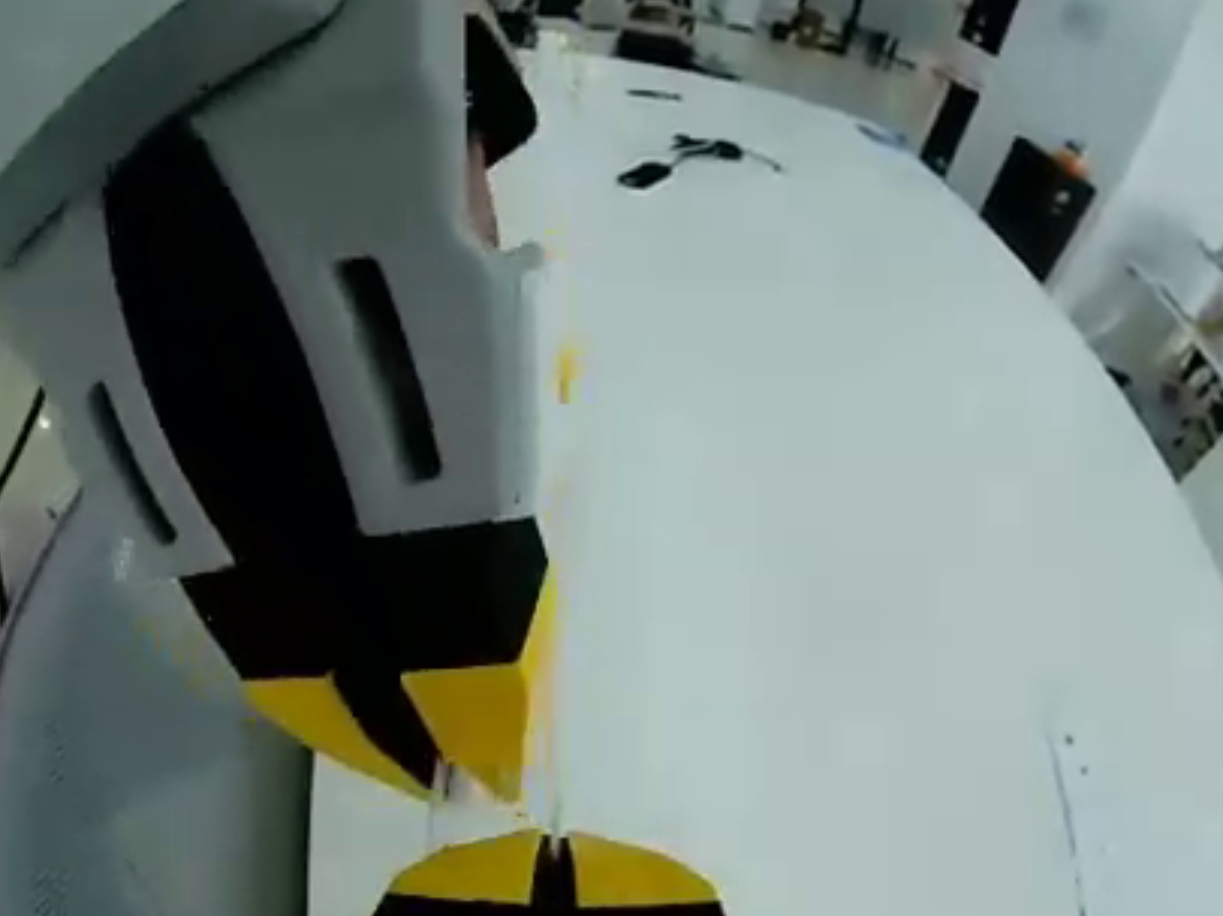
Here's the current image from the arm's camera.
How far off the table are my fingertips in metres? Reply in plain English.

I'd estimate 0.240 m.

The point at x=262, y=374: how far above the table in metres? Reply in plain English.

It's 0.325 m up.

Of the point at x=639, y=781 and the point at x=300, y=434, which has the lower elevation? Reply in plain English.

It's the point at x=639, y=781.

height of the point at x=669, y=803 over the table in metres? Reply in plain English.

It's 0.000 m up.

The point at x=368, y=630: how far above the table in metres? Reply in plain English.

Its height is 0.293 m.

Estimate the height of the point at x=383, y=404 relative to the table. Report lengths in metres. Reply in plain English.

Its height is 0.325 m.

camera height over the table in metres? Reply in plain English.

It's 0.374 m up.

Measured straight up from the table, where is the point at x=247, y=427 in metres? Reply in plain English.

It's 0.318 m up.

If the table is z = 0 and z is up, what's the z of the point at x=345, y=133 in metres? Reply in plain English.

It's 0.352 m up.

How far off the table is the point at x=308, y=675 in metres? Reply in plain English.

Its height is 0.281 m.

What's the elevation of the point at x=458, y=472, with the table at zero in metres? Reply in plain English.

It's 0.319 m up.

